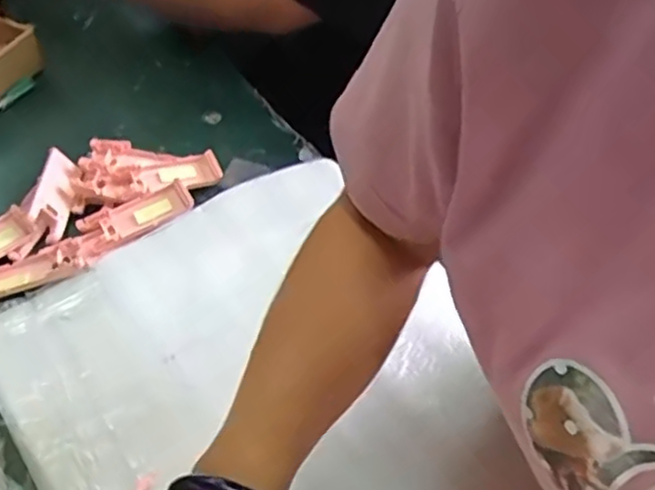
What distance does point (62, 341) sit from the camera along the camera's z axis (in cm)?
51.1

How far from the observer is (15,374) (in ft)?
1.574

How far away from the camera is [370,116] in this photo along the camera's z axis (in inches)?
14.02

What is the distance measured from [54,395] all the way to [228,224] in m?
0.227

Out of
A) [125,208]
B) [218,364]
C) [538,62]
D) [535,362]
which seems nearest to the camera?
[538,62]

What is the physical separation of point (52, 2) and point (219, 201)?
47.9cm

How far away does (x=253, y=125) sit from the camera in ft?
2.432

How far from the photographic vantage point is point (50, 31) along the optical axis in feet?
2.702

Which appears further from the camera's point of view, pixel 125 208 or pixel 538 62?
pixel 125 208

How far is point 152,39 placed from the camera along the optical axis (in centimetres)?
82.0

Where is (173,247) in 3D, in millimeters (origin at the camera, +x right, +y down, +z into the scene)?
(-137, 2, 591)

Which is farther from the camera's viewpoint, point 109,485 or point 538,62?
point 109,485

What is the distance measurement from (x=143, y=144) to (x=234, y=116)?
0.345 ft

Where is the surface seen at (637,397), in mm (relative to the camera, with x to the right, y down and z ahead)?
(105, 54, 253)

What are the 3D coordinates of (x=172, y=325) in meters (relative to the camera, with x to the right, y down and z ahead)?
(-0.127, 0.066, 0.540)

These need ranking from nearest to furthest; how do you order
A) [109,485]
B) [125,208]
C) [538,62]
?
1. [538,62]
2. [109,485]
3. [125,208]

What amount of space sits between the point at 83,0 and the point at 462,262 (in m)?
0.761

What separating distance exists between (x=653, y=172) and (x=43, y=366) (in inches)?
16.63

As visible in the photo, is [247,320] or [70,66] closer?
[247,320]

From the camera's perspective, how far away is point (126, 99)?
0.758 meters

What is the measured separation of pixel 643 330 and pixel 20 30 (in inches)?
28.59

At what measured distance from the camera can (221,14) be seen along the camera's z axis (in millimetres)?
806

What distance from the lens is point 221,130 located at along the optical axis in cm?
73.6
